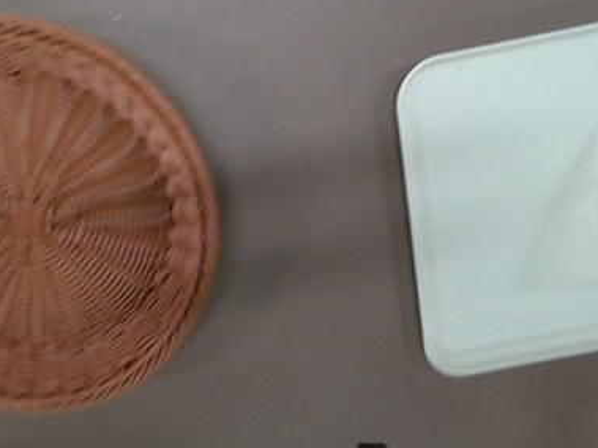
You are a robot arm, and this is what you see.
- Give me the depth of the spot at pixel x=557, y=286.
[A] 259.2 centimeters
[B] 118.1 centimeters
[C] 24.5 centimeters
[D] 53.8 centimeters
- D
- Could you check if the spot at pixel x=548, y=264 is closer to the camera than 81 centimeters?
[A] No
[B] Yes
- B
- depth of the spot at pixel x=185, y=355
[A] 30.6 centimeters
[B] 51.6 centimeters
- B
